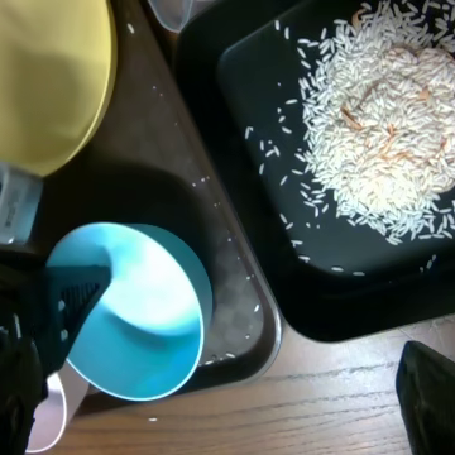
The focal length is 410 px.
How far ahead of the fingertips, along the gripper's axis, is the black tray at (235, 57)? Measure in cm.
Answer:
Around 19.3 cm forward.
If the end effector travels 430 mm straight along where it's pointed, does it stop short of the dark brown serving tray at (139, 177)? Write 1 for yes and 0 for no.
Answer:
0
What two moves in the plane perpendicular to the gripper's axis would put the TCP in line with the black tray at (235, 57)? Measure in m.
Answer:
Move 0.012 m right and 0.061 m up.
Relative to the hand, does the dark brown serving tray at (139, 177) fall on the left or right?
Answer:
left
